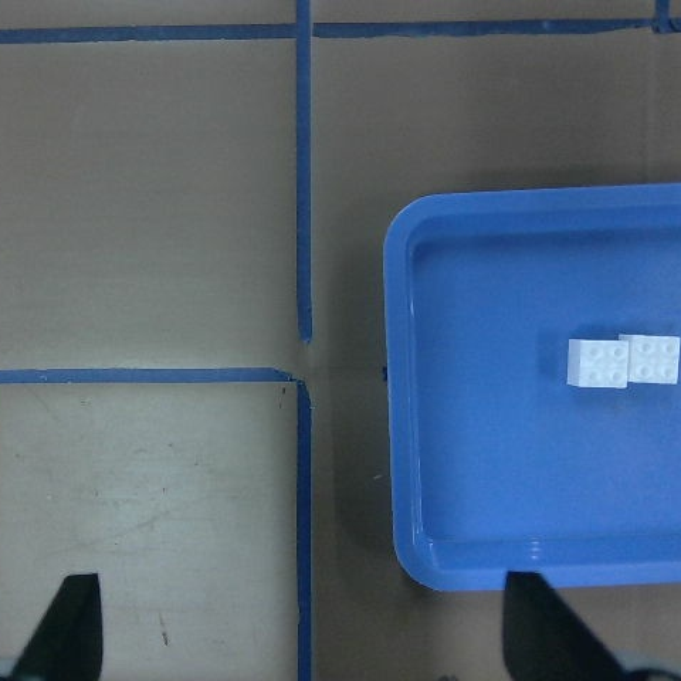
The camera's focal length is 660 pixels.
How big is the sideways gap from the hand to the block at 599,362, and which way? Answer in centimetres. 21.8 cm right.
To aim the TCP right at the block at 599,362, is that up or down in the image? Up.
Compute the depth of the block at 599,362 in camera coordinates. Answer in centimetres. 44.4 cm.
